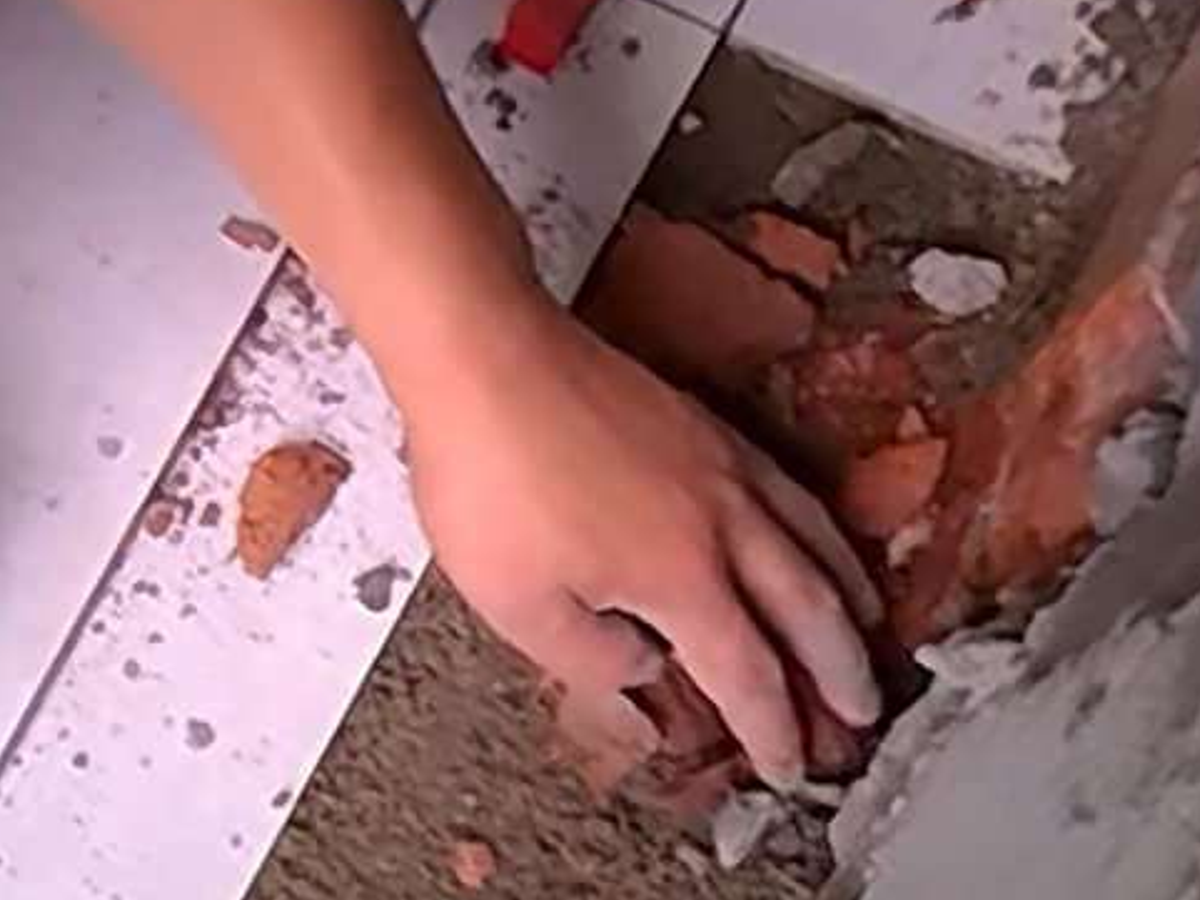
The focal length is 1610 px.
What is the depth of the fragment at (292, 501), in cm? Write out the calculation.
Edge pixels: (330, 446), (235, 556)
Real size: about 4.6 cm
Size in pixels = sqrt((330 - 235)^2 + (556 - 446)^2) = 145 px
Depth = focal length * real size / size in pixels = 1610 * 4.6 / 145 = 51.1 cm
